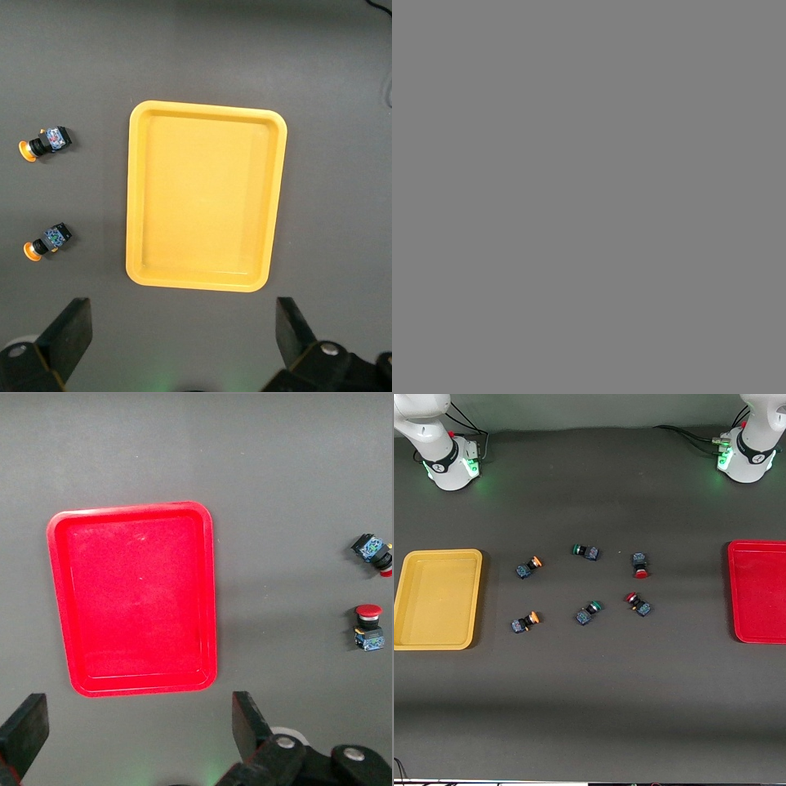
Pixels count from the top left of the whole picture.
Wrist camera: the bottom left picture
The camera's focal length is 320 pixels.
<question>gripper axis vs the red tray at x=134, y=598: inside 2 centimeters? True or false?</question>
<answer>false</answer>
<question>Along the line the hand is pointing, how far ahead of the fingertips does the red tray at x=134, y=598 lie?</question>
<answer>397 millimeters</answer>
